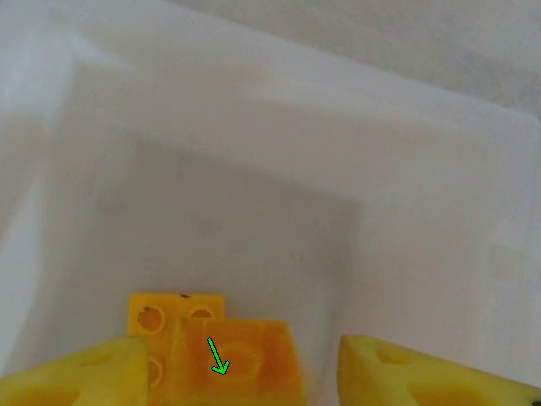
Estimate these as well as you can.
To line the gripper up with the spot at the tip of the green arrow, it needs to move 0.004 m to the left.
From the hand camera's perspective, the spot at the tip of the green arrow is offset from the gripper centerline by 0.006 m down.
